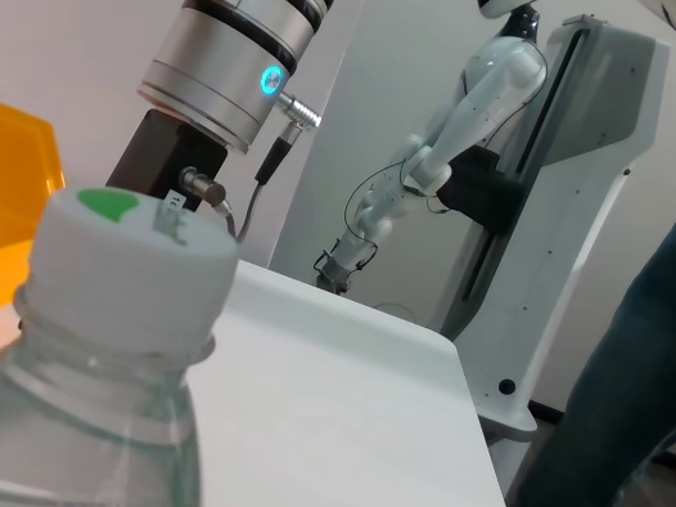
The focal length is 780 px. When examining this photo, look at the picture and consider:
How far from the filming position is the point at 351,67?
2563mm

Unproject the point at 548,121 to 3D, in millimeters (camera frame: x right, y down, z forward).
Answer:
(530, -333, 1995)

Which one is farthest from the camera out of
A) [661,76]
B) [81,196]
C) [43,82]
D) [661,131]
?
[661,131]

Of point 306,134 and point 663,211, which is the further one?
point 663,211

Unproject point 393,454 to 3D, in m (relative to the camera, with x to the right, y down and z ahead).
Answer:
(0.035, 0.126, 0.493)

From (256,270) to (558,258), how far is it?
141.9 centimetres

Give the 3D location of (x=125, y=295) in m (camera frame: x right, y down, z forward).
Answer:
(-0.032, 0.006, 0.117)

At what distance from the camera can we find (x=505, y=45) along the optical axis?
1.951 meters

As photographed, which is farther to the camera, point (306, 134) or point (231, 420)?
point (306, 134)

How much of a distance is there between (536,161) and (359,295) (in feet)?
2.713

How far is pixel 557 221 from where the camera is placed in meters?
2.011

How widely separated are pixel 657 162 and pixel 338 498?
260.0 cm

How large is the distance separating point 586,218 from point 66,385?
1.986m

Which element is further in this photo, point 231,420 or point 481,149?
point 481,149

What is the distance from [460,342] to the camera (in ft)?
6.962

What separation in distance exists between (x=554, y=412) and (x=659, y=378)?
5.804 ft

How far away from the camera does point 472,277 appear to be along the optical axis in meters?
2.129

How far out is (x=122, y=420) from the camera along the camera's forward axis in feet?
0.423

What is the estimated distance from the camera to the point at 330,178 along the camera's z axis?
2645 millimetres

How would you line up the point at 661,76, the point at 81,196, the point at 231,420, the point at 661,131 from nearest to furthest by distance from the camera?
the point at 81,196 < the point at 231,420 < the point at 661,76 < the point at 661,131

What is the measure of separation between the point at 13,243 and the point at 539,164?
171.0 centimetres

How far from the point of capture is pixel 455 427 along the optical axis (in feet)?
1.874

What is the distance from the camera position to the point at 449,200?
2081 mm
